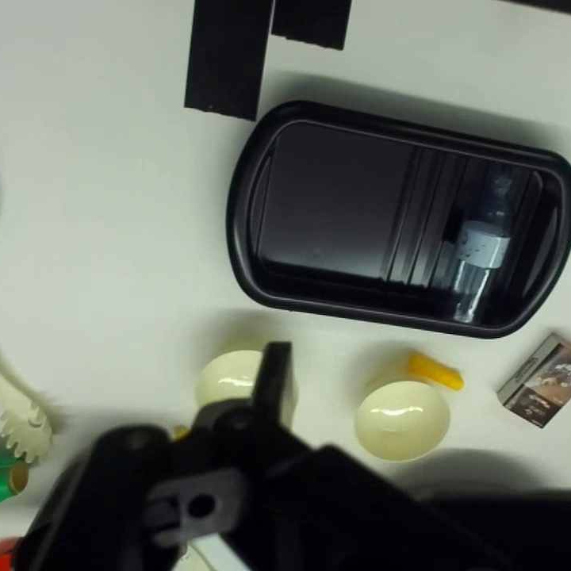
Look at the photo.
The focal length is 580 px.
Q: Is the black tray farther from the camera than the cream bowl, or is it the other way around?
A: the cream bowl
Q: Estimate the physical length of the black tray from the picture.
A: ~24.8 cm
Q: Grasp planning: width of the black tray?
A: ~14.9 cm
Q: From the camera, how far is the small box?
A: ~48.6 cm
